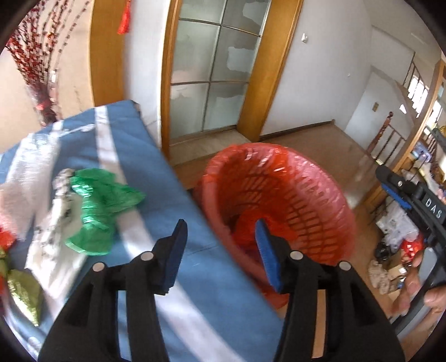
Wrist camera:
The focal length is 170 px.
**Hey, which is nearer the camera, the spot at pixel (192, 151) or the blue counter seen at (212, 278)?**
That's the blue counter seen at (212, 278).

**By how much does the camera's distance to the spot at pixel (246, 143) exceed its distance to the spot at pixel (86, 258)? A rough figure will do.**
20 cm, approximately.

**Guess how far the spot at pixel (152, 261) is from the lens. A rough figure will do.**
Roughly 7 cm from the viewpoint.

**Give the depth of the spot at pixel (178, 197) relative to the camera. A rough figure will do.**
20 cm, roughly.

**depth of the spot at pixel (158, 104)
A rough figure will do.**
Somewhere near 83 cm.

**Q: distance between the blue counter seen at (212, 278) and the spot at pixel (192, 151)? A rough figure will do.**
They're about 140 cm apart.

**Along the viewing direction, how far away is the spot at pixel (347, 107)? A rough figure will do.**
It's roughly 310 cm from the lens.

